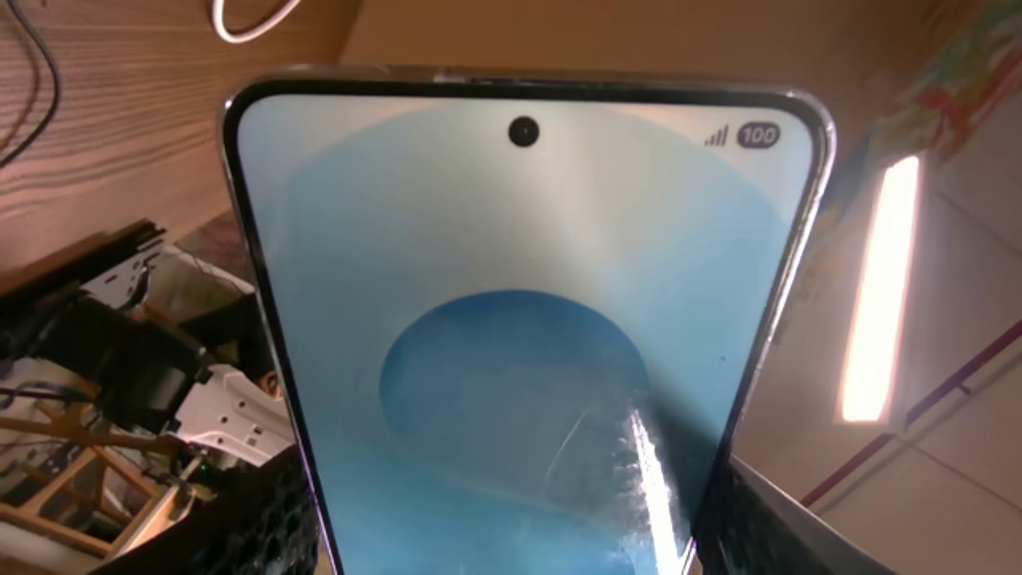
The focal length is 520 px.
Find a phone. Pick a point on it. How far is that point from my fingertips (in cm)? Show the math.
Where the fingertips would meet: pixel (506, 471), depth: about 9.5 cm
Phone: pixel (527, 238), depth: about 6.8 cm
Forward = object depth - fingertip depth = 6.8 - 9.5 = -2.7 cm
Right of the fingertips: about 0.3 cm
Down from the fingertips: about -4.0 cm
Straight-line distance = sqrt(forward^2 + right^2 + down^2) = sqrt((-2.7)^2 + 0.3^2 + (-4.0)^2) = 4.8 cm
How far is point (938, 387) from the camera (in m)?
2.180
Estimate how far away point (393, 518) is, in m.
0.096
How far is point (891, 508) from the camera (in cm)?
228.3
